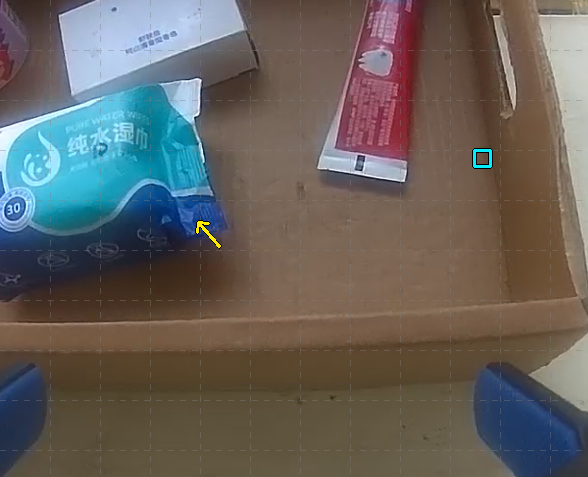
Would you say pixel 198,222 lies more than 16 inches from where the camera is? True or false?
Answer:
False
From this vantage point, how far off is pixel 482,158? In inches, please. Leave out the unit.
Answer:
12.7
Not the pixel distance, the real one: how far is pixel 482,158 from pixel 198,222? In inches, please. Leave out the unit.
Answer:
5.5
